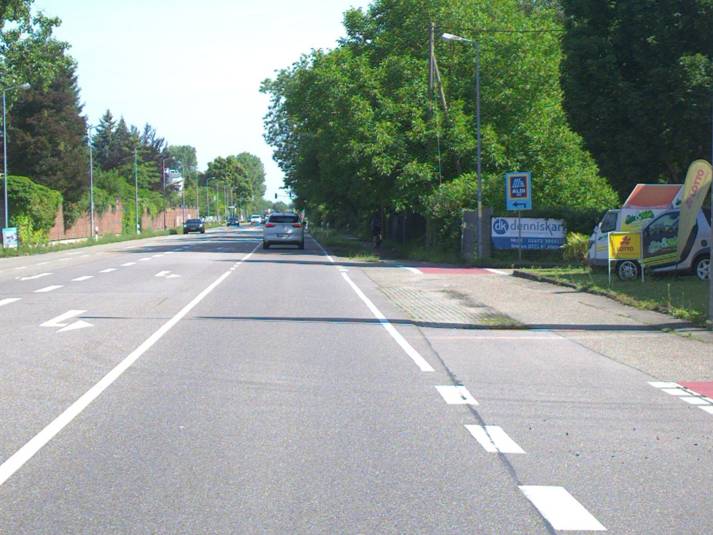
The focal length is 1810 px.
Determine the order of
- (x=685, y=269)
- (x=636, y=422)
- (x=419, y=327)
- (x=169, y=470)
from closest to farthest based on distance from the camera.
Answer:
(x=169, y=470)
(x=636, y=422)
(x=419, y=327)
(x=685, y=269)

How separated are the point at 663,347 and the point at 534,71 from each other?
52.2 metres

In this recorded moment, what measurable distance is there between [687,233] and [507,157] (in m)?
34.8

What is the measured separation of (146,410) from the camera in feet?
45.0

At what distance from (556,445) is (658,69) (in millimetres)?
48498

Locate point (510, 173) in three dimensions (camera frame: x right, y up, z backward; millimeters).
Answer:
(5442, 3286, -63593)

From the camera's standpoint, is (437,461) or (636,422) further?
(636,422)

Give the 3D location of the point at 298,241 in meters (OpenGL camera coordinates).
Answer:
(-2.56, 1.16, -79.85)

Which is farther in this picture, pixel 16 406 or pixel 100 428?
pixel 16 406

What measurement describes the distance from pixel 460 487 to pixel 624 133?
4574 centimetres

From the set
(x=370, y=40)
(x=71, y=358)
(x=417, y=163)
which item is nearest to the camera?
(x=71, y=358)

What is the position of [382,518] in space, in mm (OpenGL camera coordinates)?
(128, -1231, -8939)

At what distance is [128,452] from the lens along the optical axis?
11.4 meters

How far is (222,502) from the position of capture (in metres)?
9.42

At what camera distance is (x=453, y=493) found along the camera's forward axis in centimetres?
970

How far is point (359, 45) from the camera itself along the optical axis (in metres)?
73.5

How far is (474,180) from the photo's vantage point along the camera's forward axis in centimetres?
6385

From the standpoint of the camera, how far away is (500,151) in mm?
70515

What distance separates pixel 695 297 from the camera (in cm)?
3011

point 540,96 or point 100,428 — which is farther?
point 540,96

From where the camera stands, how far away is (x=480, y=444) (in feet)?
38.9

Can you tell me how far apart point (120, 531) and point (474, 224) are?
54.7m

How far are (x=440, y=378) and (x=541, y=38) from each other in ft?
183
